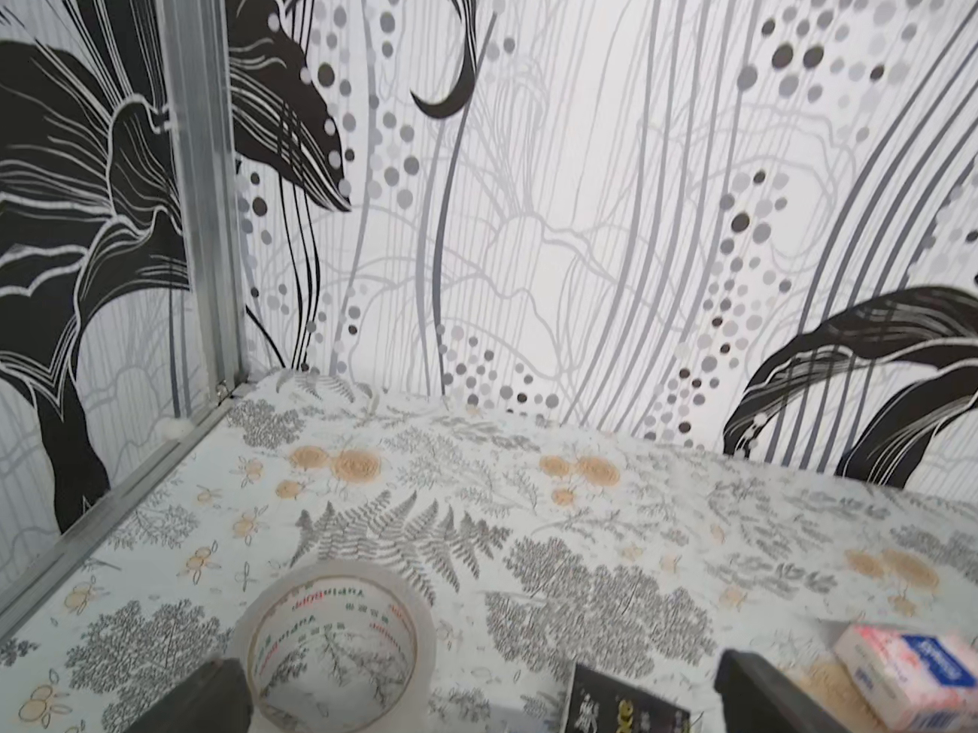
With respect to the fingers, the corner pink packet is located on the right.
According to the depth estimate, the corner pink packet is 30 cm from the camera.
